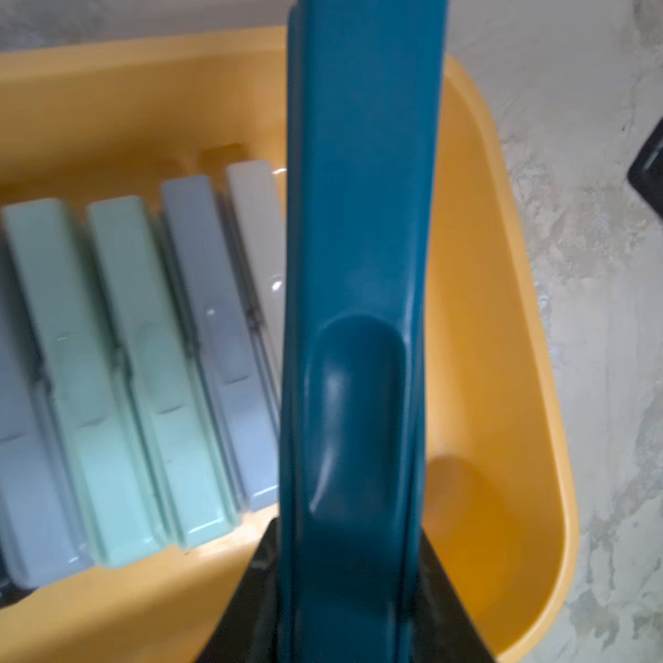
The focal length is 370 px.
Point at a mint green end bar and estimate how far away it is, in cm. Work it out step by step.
Location: (54, 263)
Endpoints: (39, 200), (134, 561)
Apparent size = √((134 - 39)² + (561 - 200)²) = 373 px
Real size ≈ 13.5 cm
Distance from the camera = focal length × real size / apparent size = 370 × 13.5 / 373 = 13.4 cm
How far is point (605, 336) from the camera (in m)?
0.250
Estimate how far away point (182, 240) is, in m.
0.146
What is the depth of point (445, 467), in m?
0.219
